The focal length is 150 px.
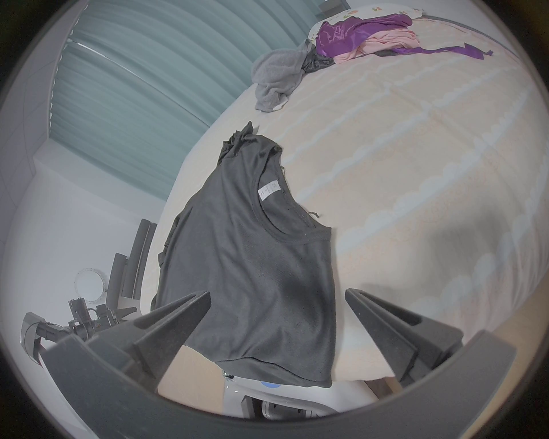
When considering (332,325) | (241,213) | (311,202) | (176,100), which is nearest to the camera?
(332,325)

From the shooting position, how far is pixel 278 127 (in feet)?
0.907

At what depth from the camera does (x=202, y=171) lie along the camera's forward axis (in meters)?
0.523

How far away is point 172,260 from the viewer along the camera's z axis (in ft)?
1.219

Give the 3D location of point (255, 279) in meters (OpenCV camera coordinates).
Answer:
(-0.021, 0.067, 0.159)

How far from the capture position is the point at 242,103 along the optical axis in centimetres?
66.6

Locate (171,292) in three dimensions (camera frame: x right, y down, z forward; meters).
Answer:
(-0.258, 0.183, 0.306)

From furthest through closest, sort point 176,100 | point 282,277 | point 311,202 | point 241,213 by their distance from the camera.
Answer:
point 176,100 → point 241,213 → point 311,202 → point 282,277

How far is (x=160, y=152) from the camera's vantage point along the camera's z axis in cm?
149.5

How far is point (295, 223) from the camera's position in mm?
164

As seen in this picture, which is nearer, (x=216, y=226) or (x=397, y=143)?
(x=397, y=143)

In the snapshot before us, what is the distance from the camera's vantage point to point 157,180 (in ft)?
6.093

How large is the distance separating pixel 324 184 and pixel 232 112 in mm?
845

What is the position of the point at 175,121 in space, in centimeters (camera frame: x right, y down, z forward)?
(-107.1, -106.5, 123.1)

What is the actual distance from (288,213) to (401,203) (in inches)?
4.59

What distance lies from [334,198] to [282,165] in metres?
0.108

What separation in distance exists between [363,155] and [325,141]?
0.207ft

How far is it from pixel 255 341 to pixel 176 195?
843 millimetres

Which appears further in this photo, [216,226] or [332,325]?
[216,226]

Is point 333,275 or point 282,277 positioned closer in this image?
point 333,275

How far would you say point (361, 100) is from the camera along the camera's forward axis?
163 millimetres

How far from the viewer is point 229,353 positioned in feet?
0.464
